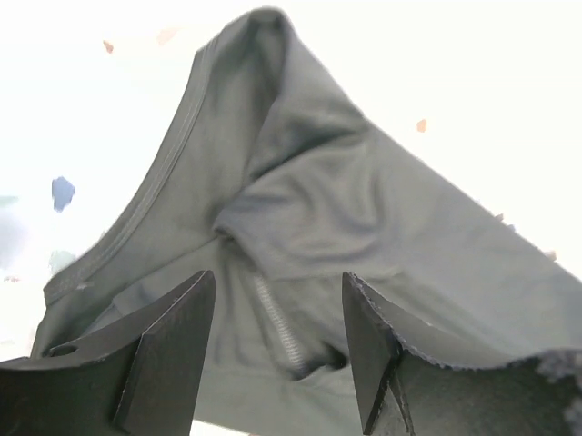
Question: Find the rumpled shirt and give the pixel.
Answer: <346, 200>

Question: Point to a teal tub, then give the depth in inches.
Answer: This photo doesn't show any teal tub.

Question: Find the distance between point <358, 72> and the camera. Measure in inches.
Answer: about 11.0 in

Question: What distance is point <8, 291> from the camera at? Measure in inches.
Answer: about 7.7 in

